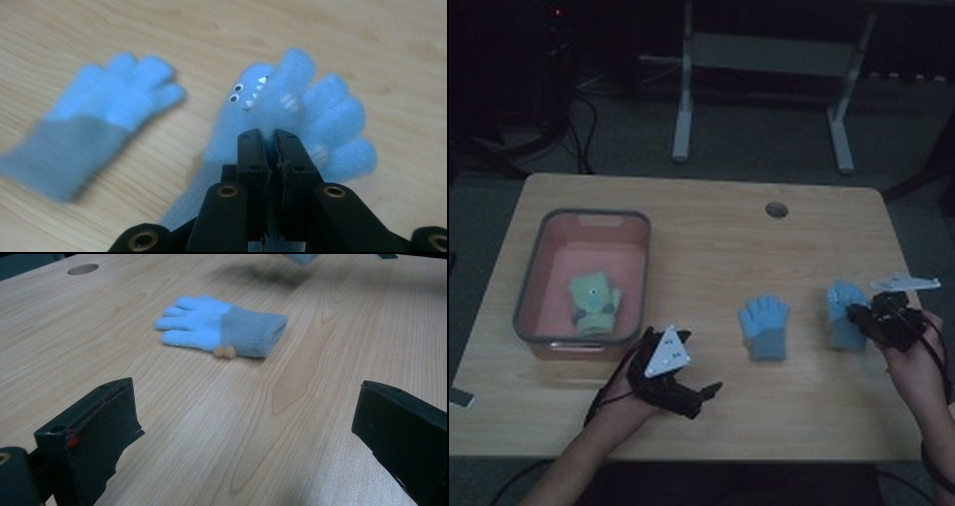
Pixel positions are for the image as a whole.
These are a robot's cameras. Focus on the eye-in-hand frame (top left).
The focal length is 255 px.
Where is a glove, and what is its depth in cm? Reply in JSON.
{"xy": [103, 117], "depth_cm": 18.1}
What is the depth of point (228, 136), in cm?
11.3
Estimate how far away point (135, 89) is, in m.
0.196
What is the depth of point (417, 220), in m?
0.169
